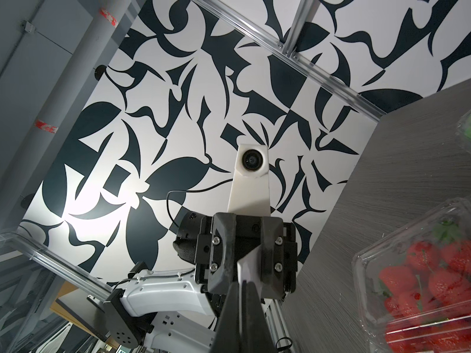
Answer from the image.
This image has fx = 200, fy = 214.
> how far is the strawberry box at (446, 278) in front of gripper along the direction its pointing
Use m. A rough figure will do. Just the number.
0.10
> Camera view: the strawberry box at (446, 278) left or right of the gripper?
right
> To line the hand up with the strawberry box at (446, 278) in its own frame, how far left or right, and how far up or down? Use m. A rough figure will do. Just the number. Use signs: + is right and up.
0.24, -0.12
